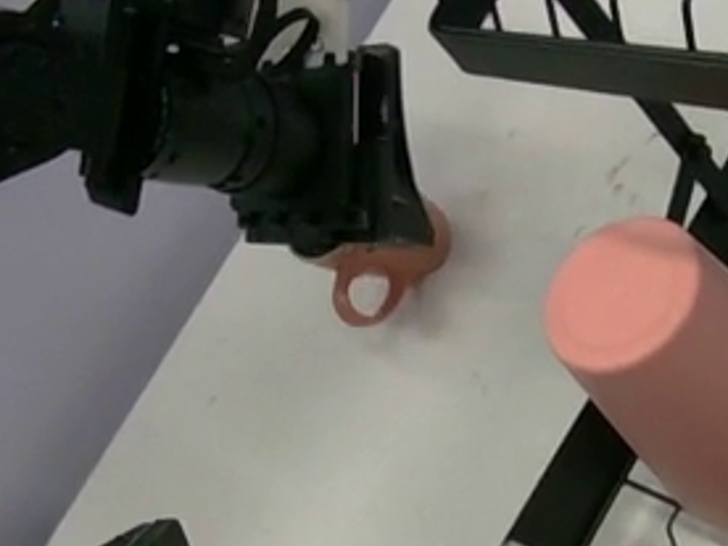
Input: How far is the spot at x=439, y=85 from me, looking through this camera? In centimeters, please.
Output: Estimated at 73.4 centimeters.
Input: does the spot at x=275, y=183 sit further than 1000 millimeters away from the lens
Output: No.
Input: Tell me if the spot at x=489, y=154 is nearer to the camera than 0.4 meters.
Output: No.
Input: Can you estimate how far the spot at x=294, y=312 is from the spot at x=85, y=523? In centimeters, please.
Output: approx 21.5 centimeters
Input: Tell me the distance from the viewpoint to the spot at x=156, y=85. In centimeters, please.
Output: Maybe 43.1 centimeters.
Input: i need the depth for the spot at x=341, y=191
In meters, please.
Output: 0.519 meters or so.
